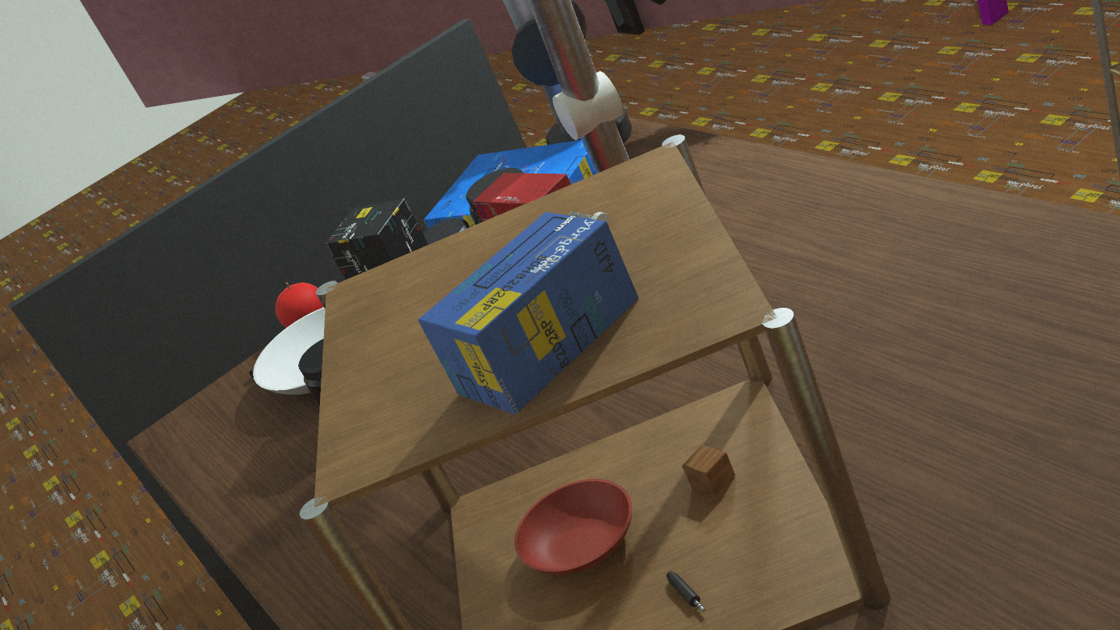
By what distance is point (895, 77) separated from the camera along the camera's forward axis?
3.540 m

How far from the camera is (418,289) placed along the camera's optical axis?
1031 millimetres

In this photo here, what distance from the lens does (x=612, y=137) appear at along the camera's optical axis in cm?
146.0

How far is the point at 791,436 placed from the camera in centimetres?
112.1

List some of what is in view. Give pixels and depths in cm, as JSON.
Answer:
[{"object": "bowl", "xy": [574, 527], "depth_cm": 112.6}, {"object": "box", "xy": [530, 310], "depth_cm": 81.9}]

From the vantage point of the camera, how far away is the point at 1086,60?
3214 mm

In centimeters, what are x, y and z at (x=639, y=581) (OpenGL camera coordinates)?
(6.8, -22.7, -104.4)

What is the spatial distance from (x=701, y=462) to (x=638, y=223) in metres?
0.242

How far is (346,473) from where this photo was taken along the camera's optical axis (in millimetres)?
846

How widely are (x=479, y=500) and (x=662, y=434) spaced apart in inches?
7.63

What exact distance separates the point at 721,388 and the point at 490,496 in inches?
9.99

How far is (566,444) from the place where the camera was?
1.250 metres

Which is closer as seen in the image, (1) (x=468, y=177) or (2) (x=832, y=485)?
(2) (x=832, y=485)

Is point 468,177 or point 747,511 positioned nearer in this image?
point 747,511

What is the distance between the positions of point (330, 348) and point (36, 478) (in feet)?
9.459

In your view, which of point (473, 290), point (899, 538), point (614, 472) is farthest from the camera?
point (614, 472)

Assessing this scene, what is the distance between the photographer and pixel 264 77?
229.77 inches

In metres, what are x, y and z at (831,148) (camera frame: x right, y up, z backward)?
(0.741, 0.455, -3.344)
